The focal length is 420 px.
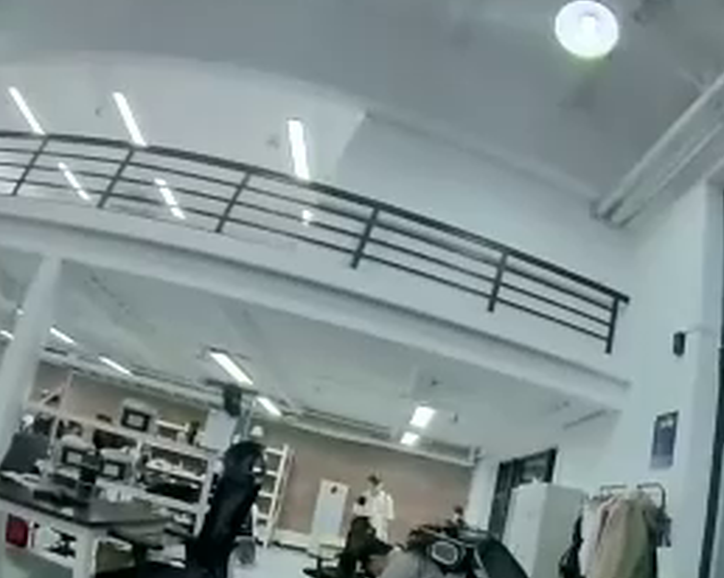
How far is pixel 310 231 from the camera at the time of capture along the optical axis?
4291 millimetres

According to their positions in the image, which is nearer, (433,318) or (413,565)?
(413,565)

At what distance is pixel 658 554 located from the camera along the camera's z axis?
5.721ft

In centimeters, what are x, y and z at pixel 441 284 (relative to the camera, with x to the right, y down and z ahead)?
(70.1, -5.2, 397.8)

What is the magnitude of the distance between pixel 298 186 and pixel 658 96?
3.43m

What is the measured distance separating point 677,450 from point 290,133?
6.30 metres

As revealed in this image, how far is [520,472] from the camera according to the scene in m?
6.02

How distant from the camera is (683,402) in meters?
2.42

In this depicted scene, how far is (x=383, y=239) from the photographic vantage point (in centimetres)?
426.9

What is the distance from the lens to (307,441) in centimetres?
802.4

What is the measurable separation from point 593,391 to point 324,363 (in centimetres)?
286.7

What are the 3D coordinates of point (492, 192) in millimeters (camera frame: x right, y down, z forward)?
(1290, -1069, 4583)

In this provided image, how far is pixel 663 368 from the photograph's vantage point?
2851 millimetres

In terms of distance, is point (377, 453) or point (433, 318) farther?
point (377, 453)

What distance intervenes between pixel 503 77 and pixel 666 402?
11.564 feet

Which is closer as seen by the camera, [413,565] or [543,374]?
[413,565]

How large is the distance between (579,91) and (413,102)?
5.655 feet

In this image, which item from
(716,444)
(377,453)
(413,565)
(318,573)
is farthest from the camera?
(377,453)

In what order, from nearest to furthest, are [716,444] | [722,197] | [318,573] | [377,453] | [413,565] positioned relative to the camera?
[413,565] → [716,444] → [722,197] → [318,573] → [377,453]

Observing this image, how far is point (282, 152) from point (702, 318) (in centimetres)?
627.4

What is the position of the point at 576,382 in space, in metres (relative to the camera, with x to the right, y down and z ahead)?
(1.850, 0.761, 3.399)

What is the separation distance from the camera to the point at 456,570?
5.575 feet

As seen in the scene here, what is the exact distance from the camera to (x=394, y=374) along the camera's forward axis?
14.821ft
